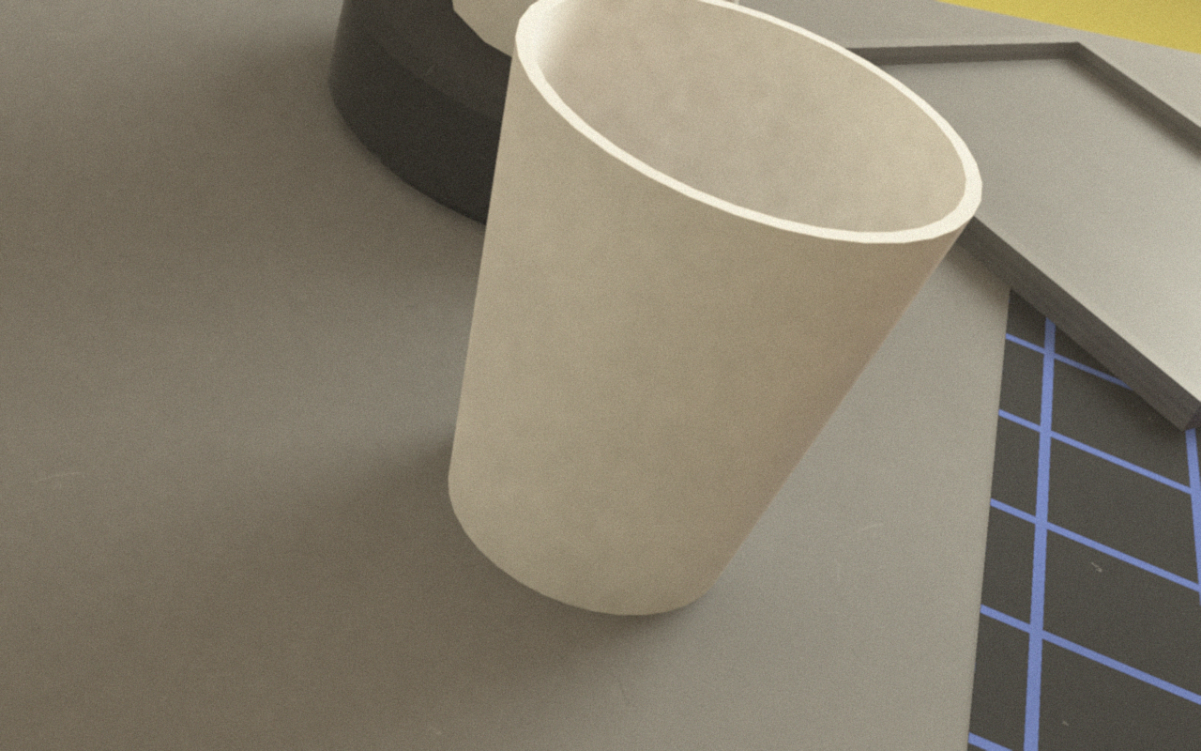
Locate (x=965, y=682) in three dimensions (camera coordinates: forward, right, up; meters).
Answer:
(0.343, 0.075, -0.063)

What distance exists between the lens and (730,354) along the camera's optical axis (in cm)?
27.9

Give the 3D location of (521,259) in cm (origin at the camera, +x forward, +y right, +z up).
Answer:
(29.0, -1.4, 2.0)

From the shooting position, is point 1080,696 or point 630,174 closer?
point 630,174

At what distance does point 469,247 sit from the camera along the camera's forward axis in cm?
41.9

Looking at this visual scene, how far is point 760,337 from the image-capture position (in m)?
0.277

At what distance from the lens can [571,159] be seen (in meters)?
0.270

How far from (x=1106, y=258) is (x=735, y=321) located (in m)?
0.284

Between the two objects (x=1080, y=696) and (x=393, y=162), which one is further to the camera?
(x=393, y=162)

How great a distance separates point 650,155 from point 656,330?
0.074m

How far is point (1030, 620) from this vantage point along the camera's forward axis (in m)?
0.366

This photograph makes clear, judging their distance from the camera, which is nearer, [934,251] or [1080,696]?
[934,251]

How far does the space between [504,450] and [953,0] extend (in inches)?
122.37

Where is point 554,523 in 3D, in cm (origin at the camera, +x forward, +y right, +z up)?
(31.3, -0.9, -2.8)

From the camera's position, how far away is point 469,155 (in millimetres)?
417

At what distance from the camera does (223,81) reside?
1.471 feet

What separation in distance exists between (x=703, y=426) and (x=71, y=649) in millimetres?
113

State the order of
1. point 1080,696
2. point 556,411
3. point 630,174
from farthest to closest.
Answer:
point 1080,696 > point 556,411 > point 630,174

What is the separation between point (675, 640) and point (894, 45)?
1.078ft

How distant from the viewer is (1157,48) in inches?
28.32

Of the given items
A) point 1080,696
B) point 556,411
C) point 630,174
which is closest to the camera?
point 630,174

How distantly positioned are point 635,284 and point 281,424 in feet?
0.333

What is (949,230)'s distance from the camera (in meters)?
0.279
